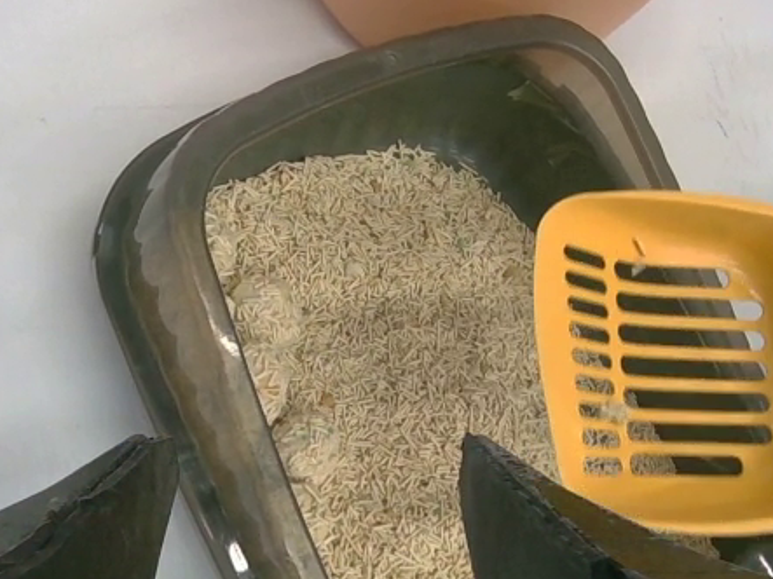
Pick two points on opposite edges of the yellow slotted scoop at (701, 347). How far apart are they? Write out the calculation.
Physical span ≈ 10.5 cm
Opposite edges: (701, 196), (701, 532)
Apparent span = 532 − 196 = 336 px
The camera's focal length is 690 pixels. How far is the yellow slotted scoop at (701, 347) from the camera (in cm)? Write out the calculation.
Depth = focal length × physical span ÷ apparent span = 690 × 10.5 ÷ 336 = 21.6 cm
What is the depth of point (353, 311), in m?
0.340
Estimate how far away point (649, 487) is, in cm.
21.5
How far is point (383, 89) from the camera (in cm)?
26.0
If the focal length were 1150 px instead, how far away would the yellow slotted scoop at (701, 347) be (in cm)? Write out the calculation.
Depth = focal length × physical span ÷ apparent span = 1150 × 10.5 ÷ 336 = 35.9 cm
